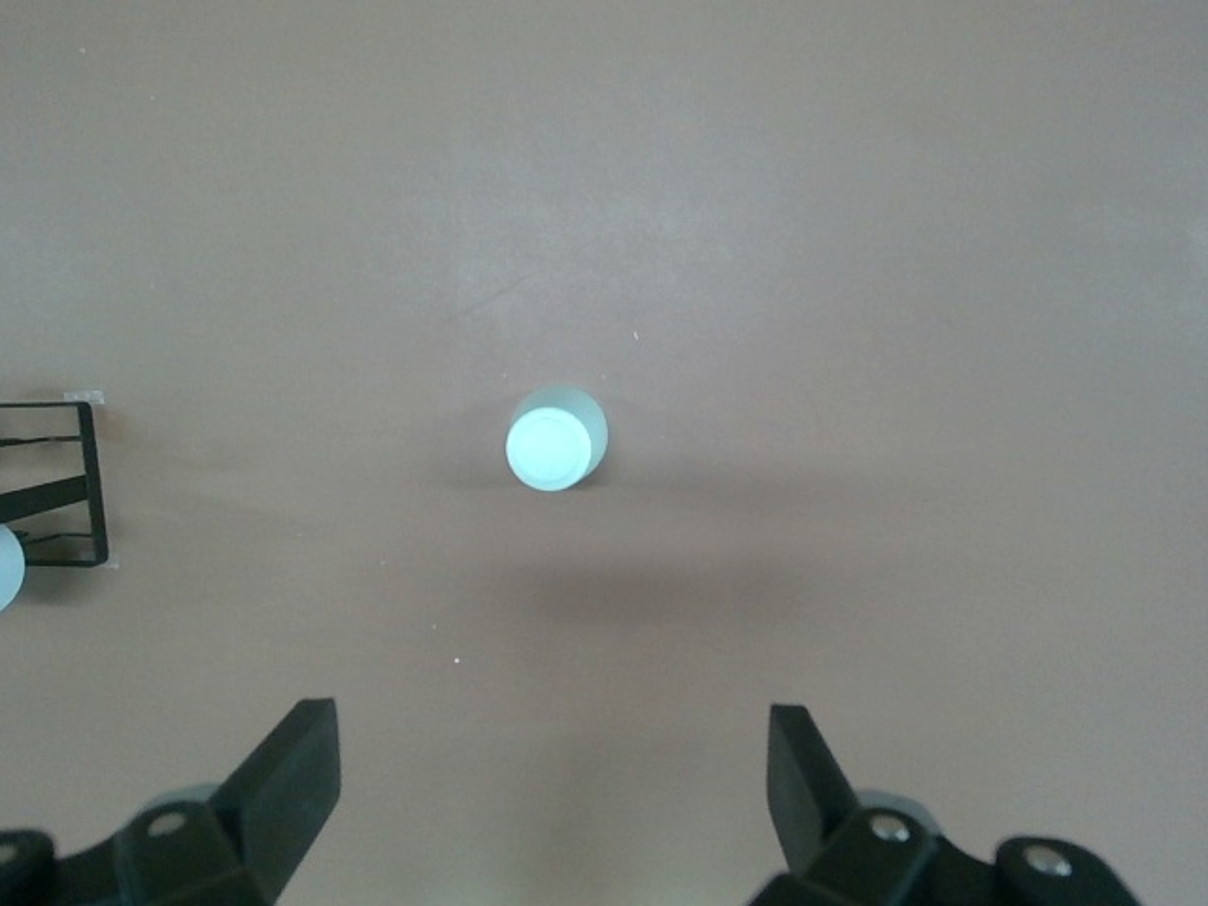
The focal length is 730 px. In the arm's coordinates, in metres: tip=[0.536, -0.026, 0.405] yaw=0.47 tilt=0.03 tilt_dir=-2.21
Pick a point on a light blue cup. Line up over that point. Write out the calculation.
Light blue cup: pixel (559, 425)
Where the gripper would land: (603, 464)
Gap right in the picture ≈ -0.025 m
Gap up in the picture ≈ 0.039 m
Picture right, in the arm's axes = (cos(yaw), sin(yaw)) = (cos(0.47), sin(0.47)) = (0.892, 0.453)
Picture up, in the arm's axes = (-sin(yaw), cos(yaw)) = (-0.453, 0.892)
Move = gap right × picture right + gap up × picture up = -0.025 × (0.892, 0.453) + 0.039 × (-0.453, 0.892) = (-0.040, 0.023) m
Goal = tip + move = (0.536, -0.026) + (-0.040, 0.023) = (0.496, -0.003) m
Length of the move = √((-0.040)² + 0.023²) = 0.046 m
Lined up already (within 0.02 m)? 0.046 ≥ 0.02, so no
